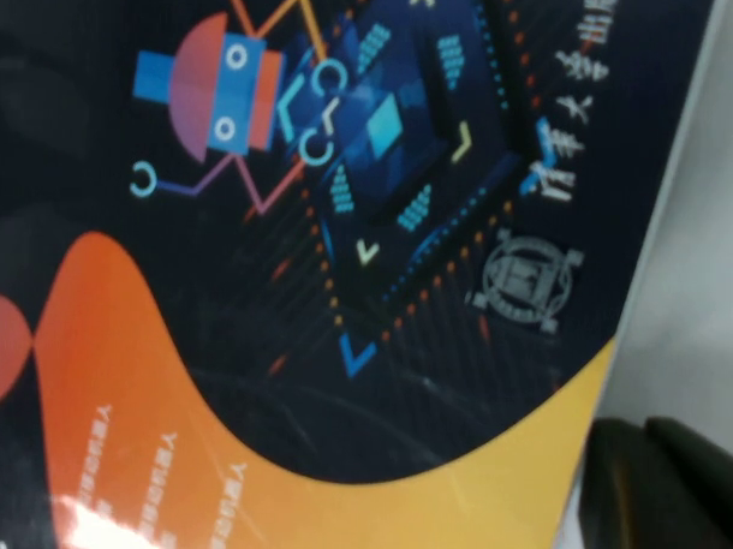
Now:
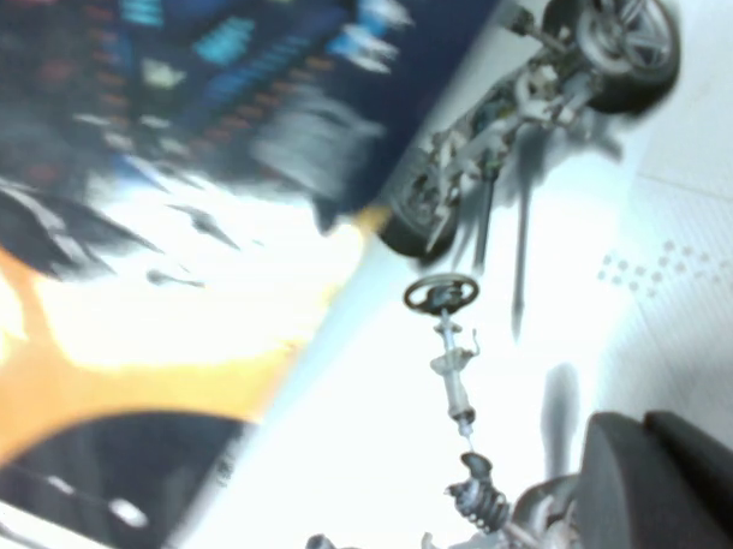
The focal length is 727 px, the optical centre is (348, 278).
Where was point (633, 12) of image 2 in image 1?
out of view
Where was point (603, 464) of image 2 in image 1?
on the gripper
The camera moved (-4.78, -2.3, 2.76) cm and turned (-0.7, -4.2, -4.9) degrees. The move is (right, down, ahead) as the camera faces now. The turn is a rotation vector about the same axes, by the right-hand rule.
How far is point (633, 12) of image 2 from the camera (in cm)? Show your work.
Match in image 1: out of view, so can't triangulate
Depth ≈ 12.4 cm
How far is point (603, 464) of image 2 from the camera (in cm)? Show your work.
Match in image 1: it moves with the camera, so can't triangulate
Depth ≈ 10.7 cm
